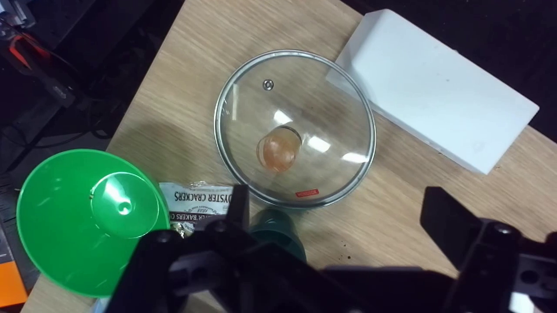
> is the spot at <491, 51> closer than 0.4 m to the camera
no
> Given the wooden knob seen at <280, 150> and the green bowl seen at <65, 221>, return the one farther from the camera.
the green bowl
> What's the range from the camera to the dark green cup seen at <275, 222>?
0.331 m
